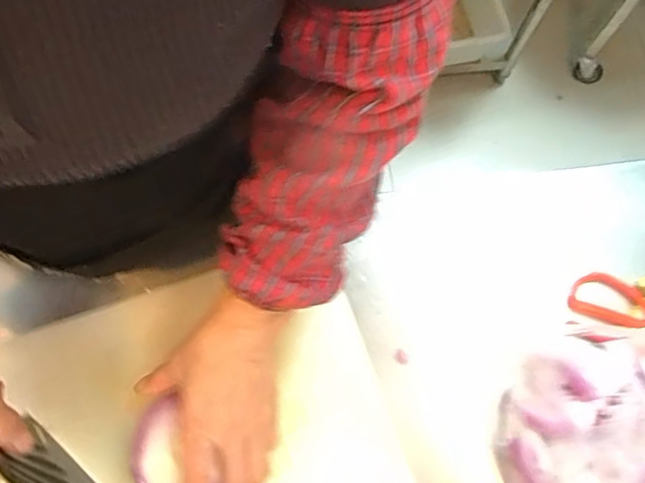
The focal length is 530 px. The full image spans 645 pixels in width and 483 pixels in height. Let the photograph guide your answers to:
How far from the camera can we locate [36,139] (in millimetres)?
232

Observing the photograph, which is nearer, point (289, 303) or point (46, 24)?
point (46, 24)

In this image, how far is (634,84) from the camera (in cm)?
159.4

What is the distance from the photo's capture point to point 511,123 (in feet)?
5.104

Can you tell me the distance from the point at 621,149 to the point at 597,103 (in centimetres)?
16.7

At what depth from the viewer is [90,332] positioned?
487 millimetres

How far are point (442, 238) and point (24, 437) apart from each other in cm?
137.5

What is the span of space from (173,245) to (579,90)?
4.964ft

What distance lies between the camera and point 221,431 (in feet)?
1.289

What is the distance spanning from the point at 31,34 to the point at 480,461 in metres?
1.344

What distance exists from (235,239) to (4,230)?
0.482 feet

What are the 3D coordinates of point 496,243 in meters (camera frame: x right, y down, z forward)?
(0.536, 0.004, 1.625)

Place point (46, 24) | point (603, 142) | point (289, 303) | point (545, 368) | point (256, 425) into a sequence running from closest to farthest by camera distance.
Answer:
point (46, 24) < point (289, 303) < point (256, 425) < point (545, 368) < point (603, 142)

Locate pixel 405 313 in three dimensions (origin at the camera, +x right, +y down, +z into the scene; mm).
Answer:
(246, 208, 1569)

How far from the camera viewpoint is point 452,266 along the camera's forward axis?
1617 millimetres

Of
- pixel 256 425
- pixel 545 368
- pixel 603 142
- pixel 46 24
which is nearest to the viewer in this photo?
pixel 46 24

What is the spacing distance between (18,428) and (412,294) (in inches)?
50.99

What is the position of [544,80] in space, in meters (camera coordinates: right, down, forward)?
(0.663, -0.482, 1.539)

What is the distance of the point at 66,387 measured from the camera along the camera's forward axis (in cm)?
46.1

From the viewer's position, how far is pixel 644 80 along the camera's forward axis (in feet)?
5.176

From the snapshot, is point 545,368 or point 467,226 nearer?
point 545,368

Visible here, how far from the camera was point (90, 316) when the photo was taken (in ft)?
1.621
